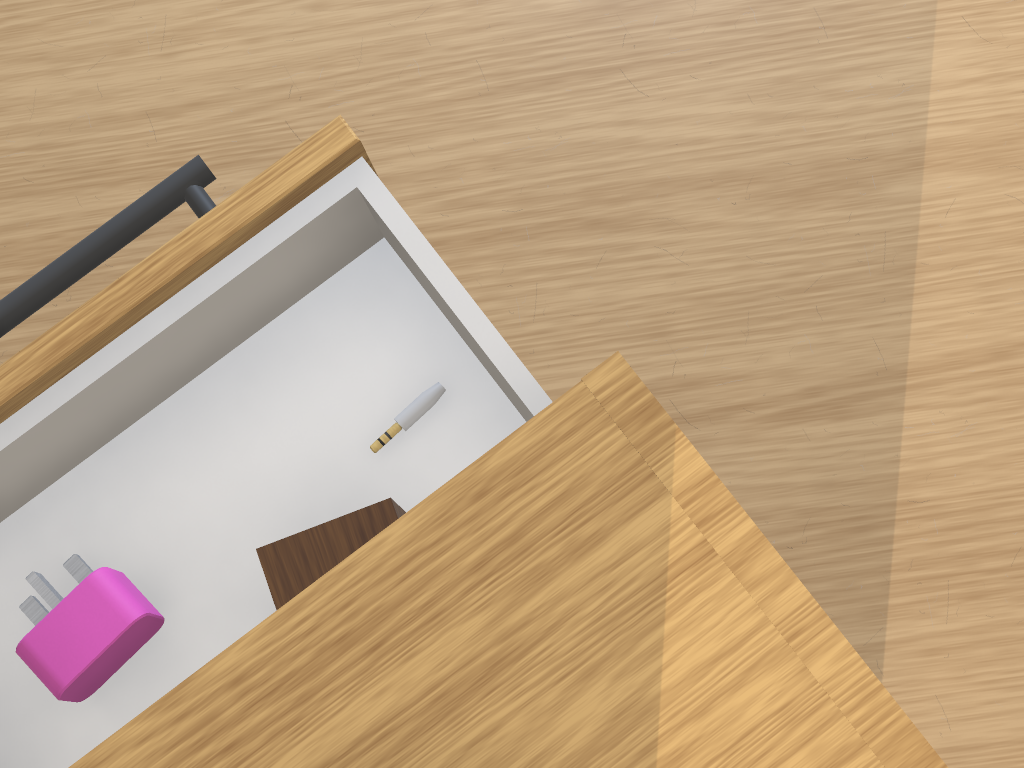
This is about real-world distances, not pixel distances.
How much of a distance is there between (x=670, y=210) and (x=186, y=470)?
0.408 m

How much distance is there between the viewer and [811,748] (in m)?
0.560

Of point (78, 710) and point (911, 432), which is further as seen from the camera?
point (911, 432)

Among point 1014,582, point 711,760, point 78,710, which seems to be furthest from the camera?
point 1014,582

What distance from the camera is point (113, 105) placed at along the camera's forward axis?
41.66 inches

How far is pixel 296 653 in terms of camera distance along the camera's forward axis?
58.0 centimetres

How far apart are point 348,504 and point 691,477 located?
158mm

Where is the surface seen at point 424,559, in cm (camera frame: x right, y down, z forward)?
(-2.8, 5.6, 58.3)

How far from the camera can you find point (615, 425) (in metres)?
0.586

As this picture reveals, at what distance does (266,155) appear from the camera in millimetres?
1044

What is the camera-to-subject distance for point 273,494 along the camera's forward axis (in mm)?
687

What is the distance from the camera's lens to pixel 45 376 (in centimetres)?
62.8

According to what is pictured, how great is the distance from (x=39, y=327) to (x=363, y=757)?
533 millimetres

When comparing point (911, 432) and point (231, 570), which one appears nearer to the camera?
point (231, 570)

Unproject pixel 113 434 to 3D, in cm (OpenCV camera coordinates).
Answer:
(-15.1, 1.9, 69.3)

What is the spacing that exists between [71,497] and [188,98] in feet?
1.368

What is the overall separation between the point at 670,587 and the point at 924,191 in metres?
0.496

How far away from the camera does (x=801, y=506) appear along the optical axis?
976 mm

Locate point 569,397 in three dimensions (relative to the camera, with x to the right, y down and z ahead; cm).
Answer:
(1.8, 0.4, 58.9)

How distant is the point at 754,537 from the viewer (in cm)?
57.5

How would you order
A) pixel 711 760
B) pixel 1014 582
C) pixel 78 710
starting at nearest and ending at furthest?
pixel 711 760 < pixel 78 710 < pixel 1014 582

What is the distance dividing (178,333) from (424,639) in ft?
0.500

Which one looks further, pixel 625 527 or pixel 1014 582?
pixel 1014 582
